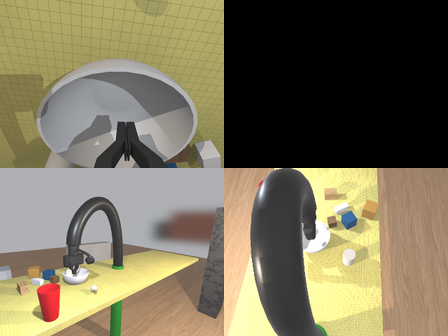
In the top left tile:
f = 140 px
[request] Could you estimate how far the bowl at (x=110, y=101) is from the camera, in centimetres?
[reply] 17.8cm
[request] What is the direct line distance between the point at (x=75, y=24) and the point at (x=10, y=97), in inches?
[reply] 5.1in
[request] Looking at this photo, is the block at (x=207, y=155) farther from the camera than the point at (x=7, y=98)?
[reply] yes
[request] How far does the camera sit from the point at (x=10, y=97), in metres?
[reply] 0.182m
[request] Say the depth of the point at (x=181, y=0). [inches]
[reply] 4.7in
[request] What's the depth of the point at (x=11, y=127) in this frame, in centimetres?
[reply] 21.5cm
